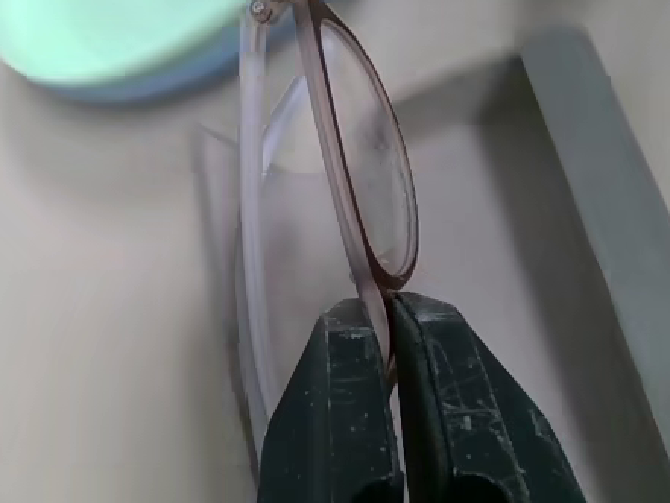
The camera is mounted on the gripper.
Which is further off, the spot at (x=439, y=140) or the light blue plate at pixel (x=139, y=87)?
the light blue plate at pixel (x=139, y=87)
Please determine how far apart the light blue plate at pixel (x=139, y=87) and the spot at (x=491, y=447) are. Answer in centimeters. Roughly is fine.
about 19 cm
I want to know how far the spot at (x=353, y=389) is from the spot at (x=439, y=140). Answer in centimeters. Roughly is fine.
about 12 cm
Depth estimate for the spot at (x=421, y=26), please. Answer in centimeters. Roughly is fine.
about 19 cm
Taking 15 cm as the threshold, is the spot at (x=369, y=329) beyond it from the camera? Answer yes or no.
no
